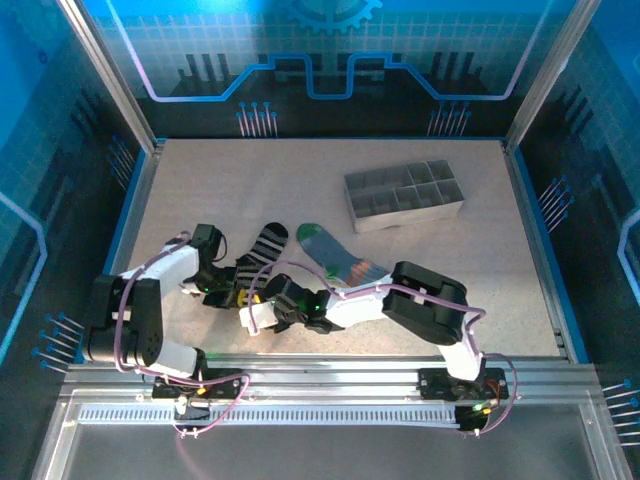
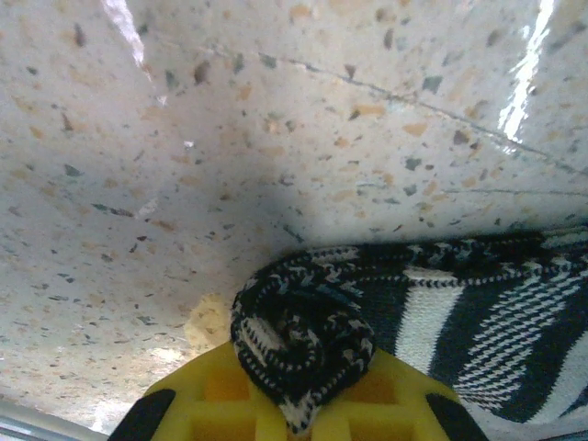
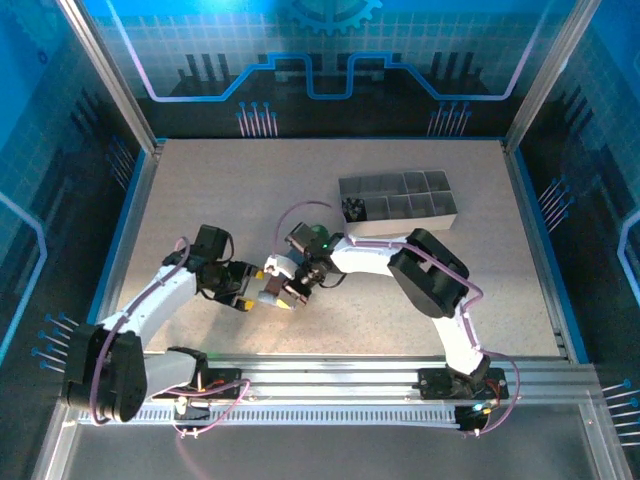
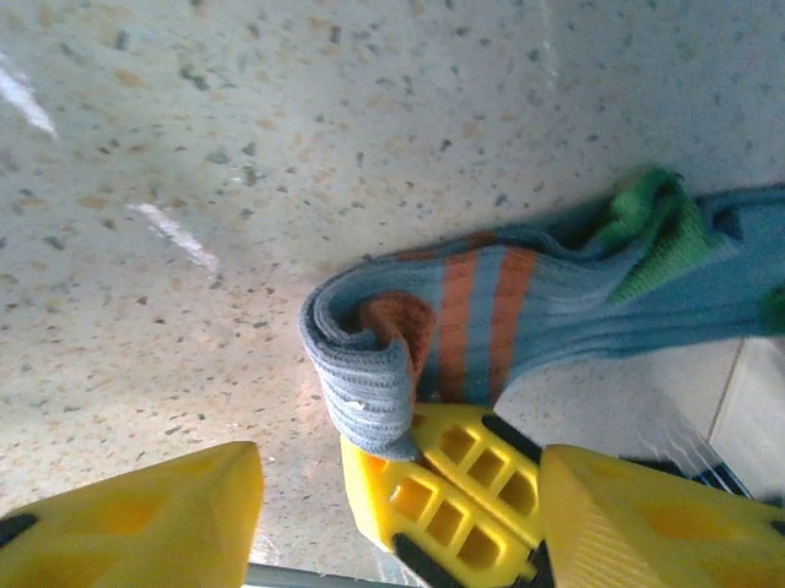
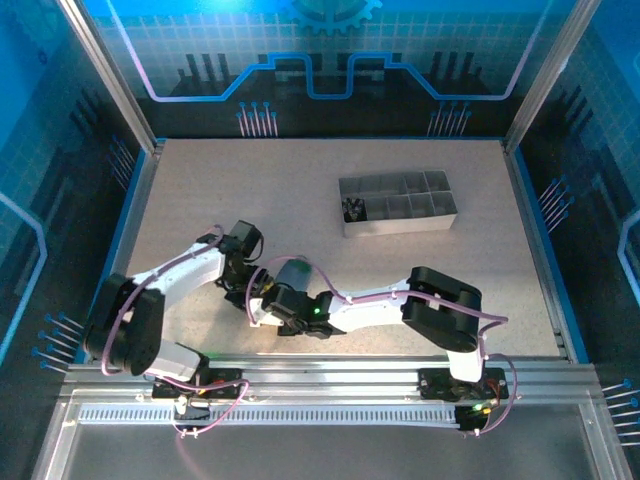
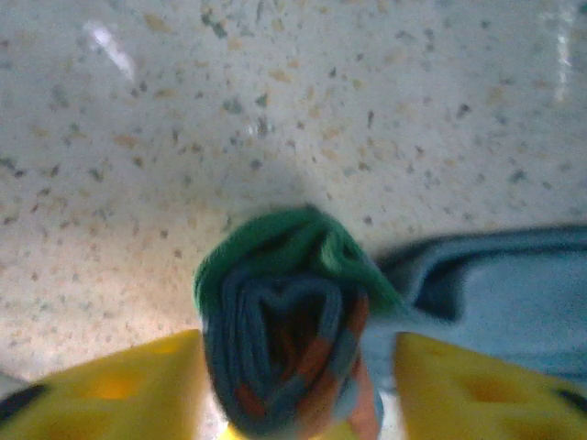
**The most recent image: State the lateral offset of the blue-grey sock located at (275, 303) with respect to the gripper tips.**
left 0.006 meters

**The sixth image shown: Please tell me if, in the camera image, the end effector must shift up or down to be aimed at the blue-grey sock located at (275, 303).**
up

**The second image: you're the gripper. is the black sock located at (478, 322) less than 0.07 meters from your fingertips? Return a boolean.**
true

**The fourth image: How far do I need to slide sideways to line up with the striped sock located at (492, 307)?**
right 0.029 meters

